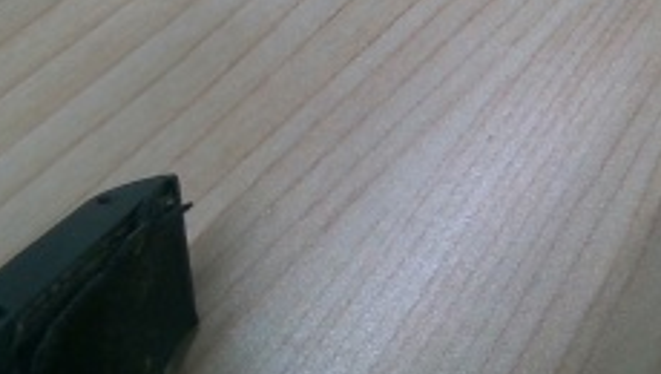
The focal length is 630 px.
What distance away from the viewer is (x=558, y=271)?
0.316 ft

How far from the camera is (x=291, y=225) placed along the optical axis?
0.346ft

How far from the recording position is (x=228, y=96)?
0.118 meters

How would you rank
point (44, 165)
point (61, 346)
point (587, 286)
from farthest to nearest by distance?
point (44, 165) → point (587, 286) → point (61, 346)

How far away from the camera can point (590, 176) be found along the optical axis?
4.03 inches

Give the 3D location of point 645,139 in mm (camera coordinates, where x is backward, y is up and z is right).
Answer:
(-104, 8, 56)

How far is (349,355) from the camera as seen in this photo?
0.312ft

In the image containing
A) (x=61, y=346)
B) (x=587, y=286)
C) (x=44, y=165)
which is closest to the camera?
(x=61, y=346)

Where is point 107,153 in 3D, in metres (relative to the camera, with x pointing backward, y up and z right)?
(-0.116, 0.006, -0.039)

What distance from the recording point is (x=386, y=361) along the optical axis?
9.4 centimetres

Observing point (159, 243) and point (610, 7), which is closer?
point (159, 243)

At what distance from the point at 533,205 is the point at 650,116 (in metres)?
0.029

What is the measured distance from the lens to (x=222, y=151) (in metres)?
0.113

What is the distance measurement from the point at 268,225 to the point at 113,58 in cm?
4.8

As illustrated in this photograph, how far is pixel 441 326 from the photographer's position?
3.74 inches

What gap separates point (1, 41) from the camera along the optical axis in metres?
0.130

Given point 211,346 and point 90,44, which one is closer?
point 211,346

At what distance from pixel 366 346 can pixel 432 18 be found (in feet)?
0.211

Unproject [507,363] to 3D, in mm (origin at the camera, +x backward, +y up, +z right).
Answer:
(-91, -26, 27)

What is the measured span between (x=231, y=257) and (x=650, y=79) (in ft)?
0.268

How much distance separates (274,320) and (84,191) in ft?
0.136

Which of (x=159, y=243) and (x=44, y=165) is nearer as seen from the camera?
(x=159, y=243)

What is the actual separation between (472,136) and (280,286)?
42mm
